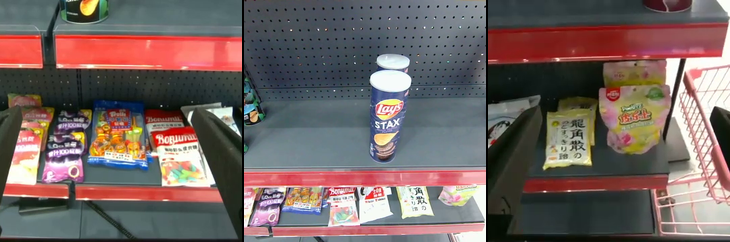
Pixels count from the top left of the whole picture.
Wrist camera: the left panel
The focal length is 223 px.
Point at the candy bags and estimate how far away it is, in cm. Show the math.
Location: (119, 134)
Opposite edges: (91, 133), (146, 136)
Apparent size = sqrt((146 - 91)**2 + (136 - 133)**2) = 55 px
Real size ~ 15.9 cm
Depth = focal length * real size / apparent size = 223 * 15.9 / 55 = 64.5 cm
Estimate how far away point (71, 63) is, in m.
0.281
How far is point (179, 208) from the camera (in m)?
0.915
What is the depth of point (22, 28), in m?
0.276
